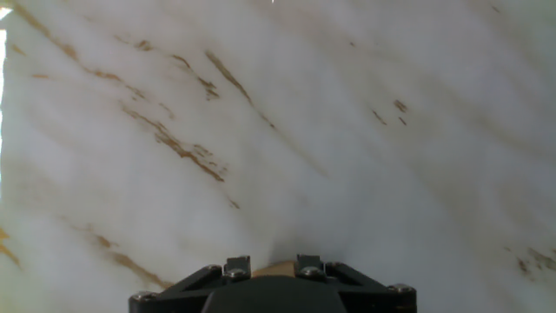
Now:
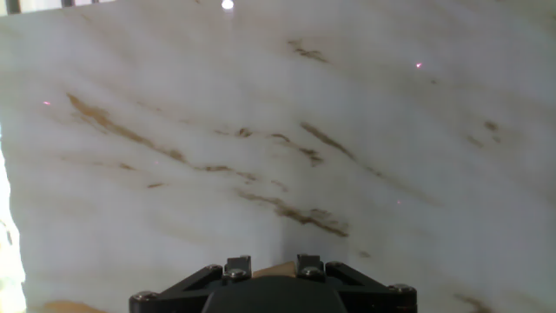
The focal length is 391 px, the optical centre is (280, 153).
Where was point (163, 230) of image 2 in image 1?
[38, 124]
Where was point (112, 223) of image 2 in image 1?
out of view
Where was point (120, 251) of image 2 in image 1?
out of view
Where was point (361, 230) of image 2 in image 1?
[239, 180]
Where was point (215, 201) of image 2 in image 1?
[97, 108]
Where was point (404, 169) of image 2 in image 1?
[300, 128]
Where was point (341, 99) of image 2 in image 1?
[254, 38]
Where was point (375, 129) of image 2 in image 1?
[281, 79]
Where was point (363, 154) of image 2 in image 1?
[262, 101]
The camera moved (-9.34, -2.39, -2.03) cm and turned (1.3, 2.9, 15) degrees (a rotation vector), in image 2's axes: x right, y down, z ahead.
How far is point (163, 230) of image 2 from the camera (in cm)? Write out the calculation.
Match in image 1: (38, 124)
Lens distortion: small
Without the rotation = (38, 124) rotated by (-1.3, -2.9, -15) degrees = (12, 200)
Shift in x = 12 - 163 = -151 px
Pixels from centre = 12 - 280 = -268 px
Depth = (focal length · move right - pixels from centre · move ahead) / shift = (391 · (-9.34) - (-268) · (-2.03)) / (-151) = (-3651.94 - 544.04) / (-151) = -4195.98 / (-151) = 27.8 cm
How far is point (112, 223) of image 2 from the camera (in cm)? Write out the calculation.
Match in image 1: out of view, so can't triangulate
Estimated depth ≈ 27.9 cm
